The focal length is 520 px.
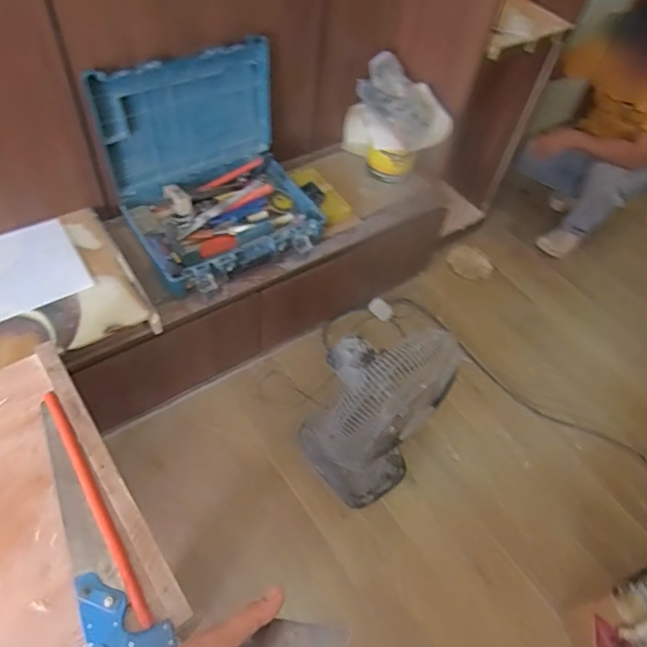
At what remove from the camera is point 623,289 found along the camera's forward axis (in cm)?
199.8

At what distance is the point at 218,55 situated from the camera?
4.302 ft

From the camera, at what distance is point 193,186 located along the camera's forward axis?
147.6cm

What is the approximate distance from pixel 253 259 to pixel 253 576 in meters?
0.840

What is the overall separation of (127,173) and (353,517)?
1109mm

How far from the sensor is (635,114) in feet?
5.862

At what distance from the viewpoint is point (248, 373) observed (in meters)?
1.650

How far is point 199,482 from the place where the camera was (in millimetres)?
1465

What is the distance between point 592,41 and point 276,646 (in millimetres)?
2079

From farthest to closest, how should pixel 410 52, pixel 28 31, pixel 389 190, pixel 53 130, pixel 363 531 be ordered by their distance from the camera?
1. pixel 389 190
2. pixel 410 52
3. pixel 363 531
4. pixel 53 130
5. pixel 28 31

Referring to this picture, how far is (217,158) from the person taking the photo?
1513 mm

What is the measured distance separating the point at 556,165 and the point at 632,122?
286 mm

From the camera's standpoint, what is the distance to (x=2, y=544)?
33.33 inches

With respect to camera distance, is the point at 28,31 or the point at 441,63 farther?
the point at 441,63

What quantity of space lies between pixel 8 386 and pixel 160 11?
859mm

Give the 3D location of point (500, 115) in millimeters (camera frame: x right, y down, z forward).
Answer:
(619, -730, 1831)

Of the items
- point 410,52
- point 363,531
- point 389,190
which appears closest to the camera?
point 363,531

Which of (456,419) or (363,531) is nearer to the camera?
(363,531)

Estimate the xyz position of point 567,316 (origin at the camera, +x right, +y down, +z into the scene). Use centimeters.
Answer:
(86.0, -2.3, 184.4)

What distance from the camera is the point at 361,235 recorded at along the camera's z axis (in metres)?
1.572

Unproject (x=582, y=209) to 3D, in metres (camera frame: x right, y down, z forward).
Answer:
(0.993, -0.435, 2.003)

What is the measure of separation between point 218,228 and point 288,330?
1.414 feet

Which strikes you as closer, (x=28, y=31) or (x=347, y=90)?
(x=28, y=31)
